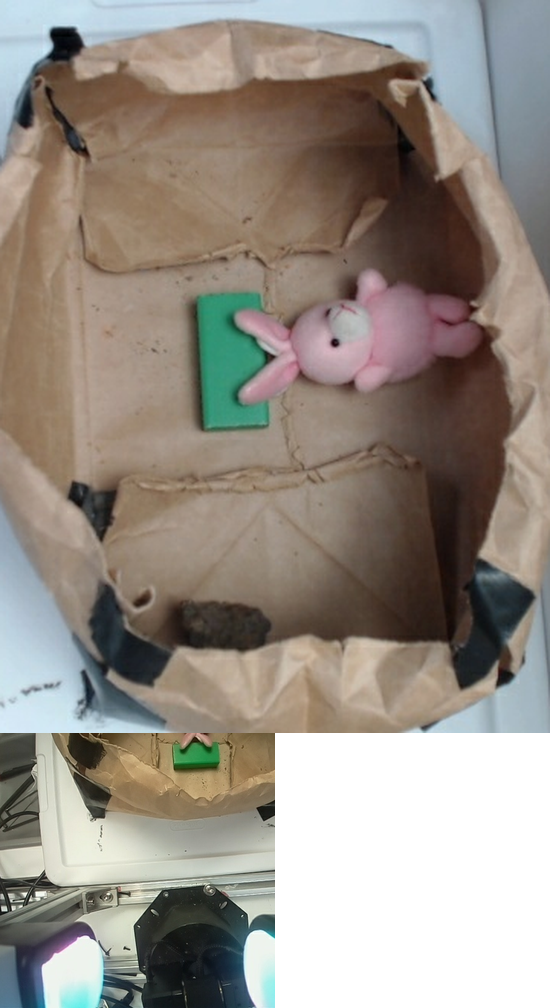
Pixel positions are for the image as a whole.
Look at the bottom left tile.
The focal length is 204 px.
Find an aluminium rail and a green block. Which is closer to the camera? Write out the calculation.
Aluminium rail: at (144, 893), depth ≈ 29.9 cm
Green block: at (195, 756), depth ≈ 26.6 cm
Depths: 26.6 < 29.9
Closer to the camera: green block
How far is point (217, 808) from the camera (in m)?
0.170
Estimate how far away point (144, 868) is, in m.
0.293
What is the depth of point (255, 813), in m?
0.285
